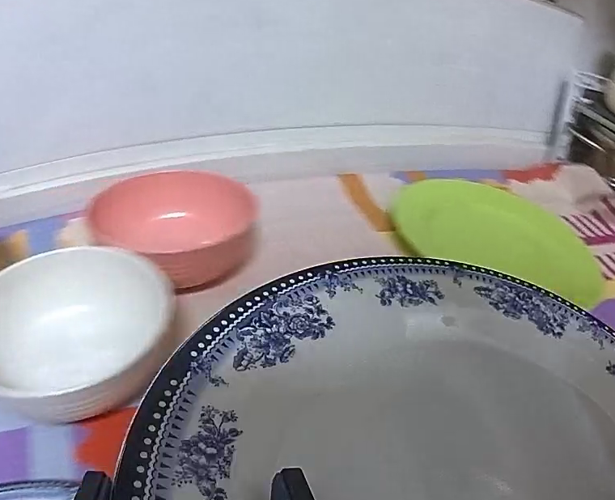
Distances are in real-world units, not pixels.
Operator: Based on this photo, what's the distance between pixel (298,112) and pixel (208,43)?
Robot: Roughly 11.7 cm
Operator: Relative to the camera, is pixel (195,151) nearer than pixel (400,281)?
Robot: Nope
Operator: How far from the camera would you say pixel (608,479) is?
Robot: Roughly 14.2 cm
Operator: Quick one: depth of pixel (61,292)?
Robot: Roughly 29.6 cm
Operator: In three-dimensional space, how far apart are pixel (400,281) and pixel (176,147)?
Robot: Roughly 32.6 cm
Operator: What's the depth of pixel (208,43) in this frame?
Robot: Roughly 41.8 cm
